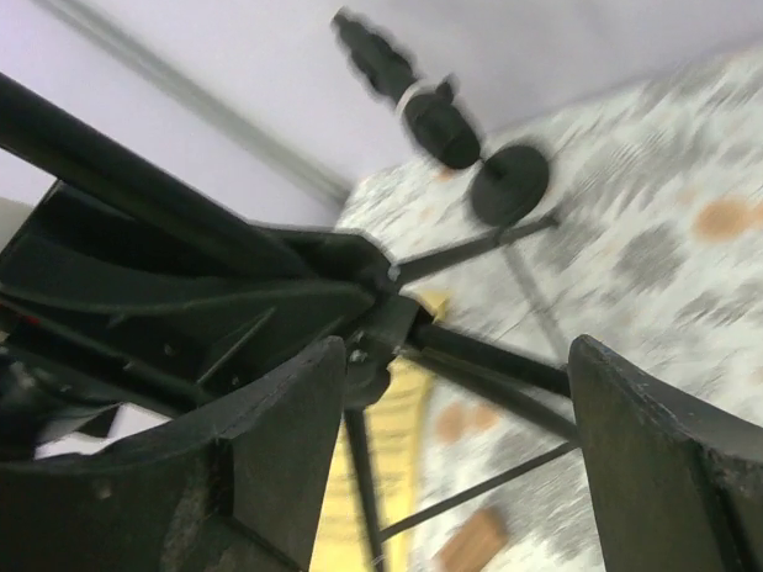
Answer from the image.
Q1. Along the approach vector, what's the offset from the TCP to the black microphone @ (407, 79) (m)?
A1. About 0.301 metres.

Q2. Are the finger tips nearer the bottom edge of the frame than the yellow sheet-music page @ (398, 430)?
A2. No.

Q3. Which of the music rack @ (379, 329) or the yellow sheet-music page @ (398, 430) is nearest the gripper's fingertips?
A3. The music rack.

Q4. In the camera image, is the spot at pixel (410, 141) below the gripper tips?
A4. No.

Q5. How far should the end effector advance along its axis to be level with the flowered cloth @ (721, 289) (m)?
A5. About 0.159 metres.

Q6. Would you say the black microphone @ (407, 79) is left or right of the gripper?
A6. Left.

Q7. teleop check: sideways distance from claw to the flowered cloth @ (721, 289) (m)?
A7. Right: 0.189 metres.

